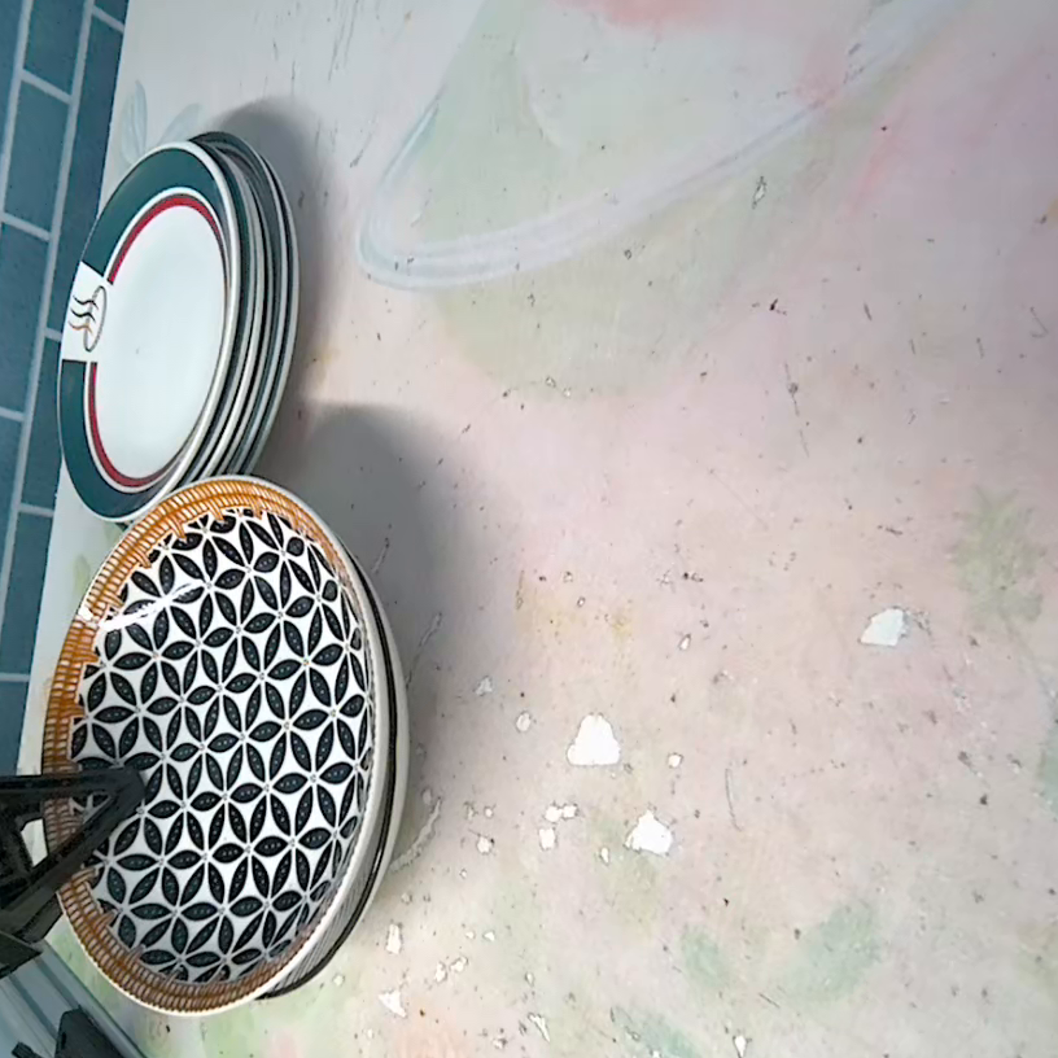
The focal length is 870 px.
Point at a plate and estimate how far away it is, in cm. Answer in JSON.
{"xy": [221, 652], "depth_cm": 40.2}
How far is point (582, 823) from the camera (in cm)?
30.9
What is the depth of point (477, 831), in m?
0.34
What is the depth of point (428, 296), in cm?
37.9
